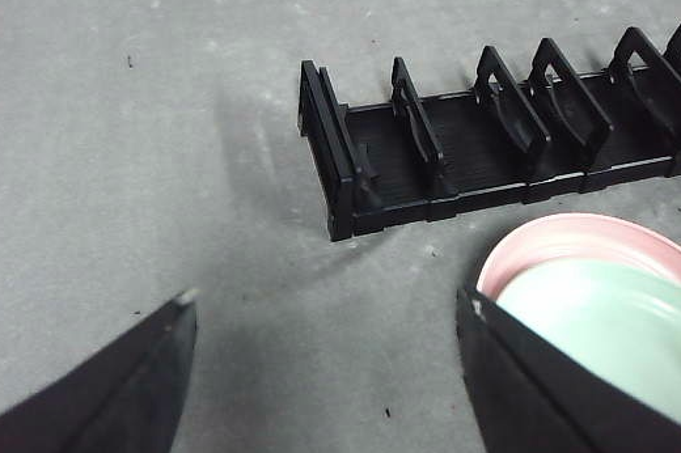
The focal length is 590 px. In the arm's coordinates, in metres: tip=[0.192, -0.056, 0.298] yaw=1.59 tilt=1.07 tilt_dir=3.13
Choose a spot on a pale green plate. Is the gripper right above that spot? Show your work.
Pale green plate: pixel (648, 334)
Where the gripper would land: below the image
Offset right in the image ≈ 0.239 m
Offset up in the image ≈ 0.127 m
Image right, in the arm's axes = (cos(yaw), sin(yaw)) = (cos(1.59), sin(1.59)) = (-0.019, 1.000)
Image up, in the arm's axes = (-sin(yaw), cos(yaw)) = (-1.000, -0.019)
Move = offset right · image right + offset up · image up = 0.239 · (-0.019, 1.000) + 0.127 · (-1.000, -0.019) = (-0.132, 0.237) m
New position = tip + move = (0.192, -0.056) + (-0.132, 0.237) = (0.060, 0.181) m
Distance to move = √((-0.132)² + 0.237²) = 0.271 m
Lined up (within 0.02 m)? 0.271 ≥ 0.02, so no
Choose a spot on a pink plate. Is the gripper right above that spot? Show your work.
Pink plate: pixel (593, 236)
Where the gripper would land: below the image
Offset right in the image ≈ 0.215 m
Offset up in the image ≈ 0.199 m
Image right, in the arm's axes = (cos(yaw), sin(yaw)) = (cos(1.59), sin(1.59)) = (-0.019, 1.000)
Image up, in the arm's axes = (-sin(yaw), cos(yaw)) = (-1.000, -0.019)
Move = offset right · image right + offset up · image up = 0.215 · (-0.019, 1.000) + 0.199 · (-1.000, -0.019) = (-0.203, 0.211) m
New position = tip + move = (0.192, -0.056) + (-0.203, 0.211) = (-0.011, 0.155) m
Distance to move = √((-0.203)² + 0.211²) = 0.293 m
Lined up (within 0.02 m)? 0.293 ≥ 0.02, so no
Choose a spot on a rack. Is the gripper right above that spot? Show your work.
Rack: pixel (410, 157)
Where the gripper would land: below the image
Offset right in the image ≈ 0.081 m
Offset up in the image ≈ 0.271 m
Image right, in the arm's axes = (cos(yaw), sin(yaw)) = (cos(1.59), sin(1.59)) = (-0.019, 1.000)
Image up, in the arm's axes = (-sin(yaw), cos(yaw)) = (-1.000, -0.019)
Move = offset right · image right + offset up · image up = 0.081 · (-0.019, 1.000) + 0.271 · (-1.000, -0.019) = (-0.273, 0.076) m
New position = tip + move = (0.192, -0.056) + (-0.273, 0.076) = (-0.081, 0.020) m
Distance to move = √((-0.273)² + 0.076²) = 0.283 m
Lined up (within 0.02 m)? 0.283 ≥ 0.02, so no
